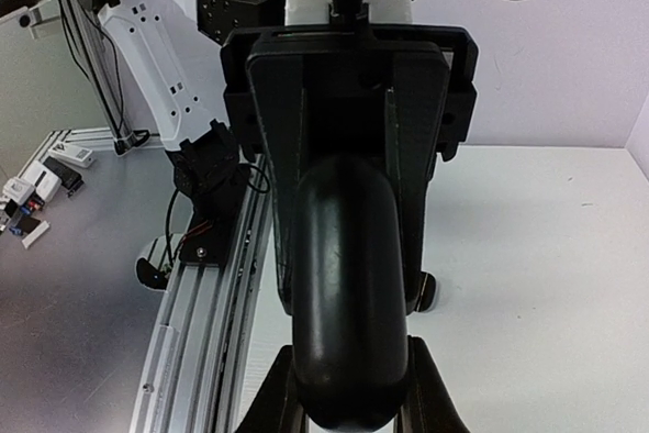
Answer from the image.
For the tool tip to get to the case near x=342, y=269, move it 0.0 centimeters to the right, 3.6 centimeters up and 0.1 centimeters back.
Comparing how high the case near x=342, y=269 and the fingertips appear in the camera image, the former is higher.
